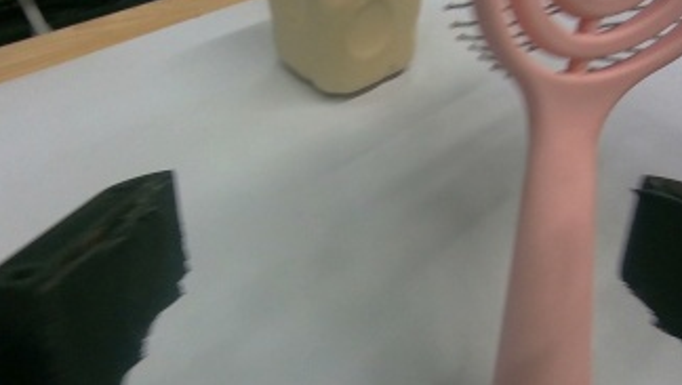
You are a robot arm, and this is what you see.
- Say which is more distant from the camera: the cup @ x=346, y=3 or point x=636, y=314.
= cup @ x=346, y=3
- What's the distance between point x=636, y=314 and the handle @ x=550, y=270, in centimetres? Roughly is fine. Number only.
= 12
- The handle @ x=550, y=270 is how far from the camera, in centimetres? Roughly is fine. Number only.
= 12
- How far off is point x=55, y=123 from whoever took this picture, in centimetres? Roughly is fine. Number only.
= 30
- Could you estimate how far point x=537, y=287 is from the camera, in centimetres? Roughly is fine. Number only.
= 12
